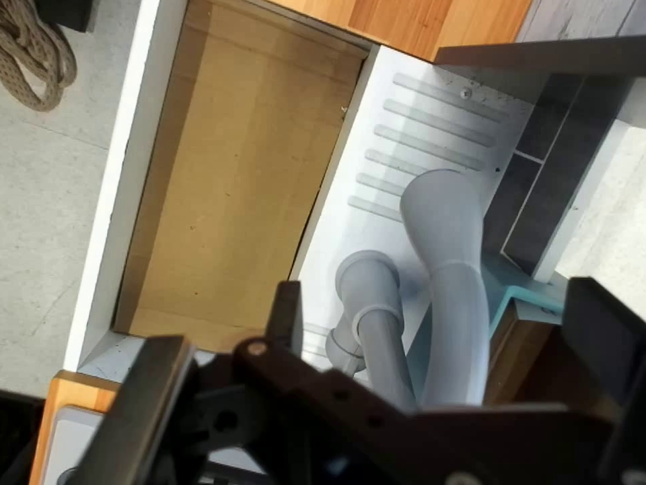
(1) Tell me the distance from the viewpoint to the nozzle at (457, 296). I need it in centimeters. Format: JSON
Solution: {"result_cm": 17.5}
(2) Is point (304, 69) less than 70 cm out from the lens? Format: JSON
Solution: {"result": true}
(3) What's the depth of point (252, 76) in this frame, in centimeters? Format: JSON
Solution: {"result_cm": 42.5}
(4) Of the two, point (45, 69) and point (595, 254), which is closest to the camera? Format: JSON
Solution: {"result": "point (45, 69)"}
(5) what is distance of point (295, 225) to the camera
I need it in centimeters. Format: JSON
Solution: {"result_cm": 47.4}
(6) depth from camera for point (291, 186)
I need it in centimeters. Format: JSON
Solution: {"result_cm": 46.2}
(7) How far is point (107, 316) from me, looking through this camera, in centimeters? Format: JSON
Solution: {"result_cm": 46.6}
